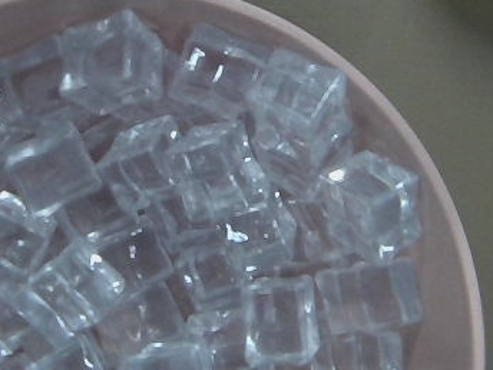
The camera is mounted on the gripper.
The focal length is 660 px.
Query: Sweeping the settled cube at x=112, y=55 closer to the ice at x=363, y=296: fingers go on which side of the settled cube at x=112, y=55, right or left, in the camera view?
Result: left
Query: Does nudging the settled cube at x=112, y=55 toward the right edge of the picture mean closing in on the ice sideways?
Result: yes
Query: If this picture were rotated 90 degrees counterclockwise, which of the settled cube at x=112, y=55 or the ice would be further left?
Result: the settled cube
